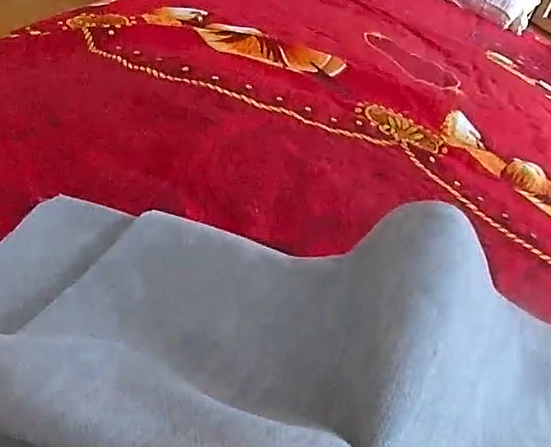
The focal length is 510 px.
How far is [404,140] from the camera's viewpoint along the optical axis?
0.404 m

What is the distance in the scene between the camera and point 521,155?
488 mm

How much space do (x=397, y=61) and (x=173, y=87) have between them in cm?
34.2

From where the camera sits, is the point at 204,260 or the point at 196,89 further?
the point at 196,89

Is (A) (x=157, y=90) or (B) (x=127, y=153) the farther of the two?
(A) (x=157, y=90)

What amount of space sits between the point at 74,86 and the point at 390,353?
279 millimetres

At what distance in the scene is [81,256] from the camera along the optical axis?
207 mm

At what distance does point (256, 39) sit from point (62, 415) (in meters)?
0.398

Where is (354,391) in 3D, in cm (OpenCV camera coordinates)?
(2.5, 5.3, 15.1)

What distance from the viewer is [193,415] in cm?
12.3

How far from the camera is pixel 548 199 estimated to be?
0.429 metres

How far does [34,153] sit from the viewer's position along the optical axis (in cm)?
25.5

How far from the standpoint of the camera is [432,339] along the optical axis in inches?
6.19

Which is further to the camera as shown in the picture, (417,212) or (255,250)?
(255,250)

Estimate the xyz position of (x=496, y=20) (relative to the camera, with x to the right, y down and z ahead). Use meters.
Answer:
(0.620, -0.650, 1.339)

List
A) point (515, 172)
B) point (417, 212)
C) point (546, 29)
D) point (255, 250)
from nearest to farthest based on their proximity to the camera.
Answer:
point (417, 212) → point (255, 250) → point (515, 172) → point (546, 29)

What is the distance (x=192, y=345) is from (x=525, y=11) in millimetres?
1536

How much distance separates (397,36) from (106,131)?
1.847 ft

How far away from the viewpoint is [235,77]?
383 mm

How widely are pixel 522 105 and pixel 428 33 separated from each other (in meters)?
0.245

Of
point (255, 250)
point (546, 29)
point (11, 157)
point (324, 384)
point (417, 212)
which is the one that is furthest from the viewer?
point (546, 29)

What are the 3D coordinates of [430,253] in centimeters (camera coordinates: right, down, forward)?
(5.6, 1.0, 17.9)

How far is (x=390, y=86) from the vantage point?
0.479m
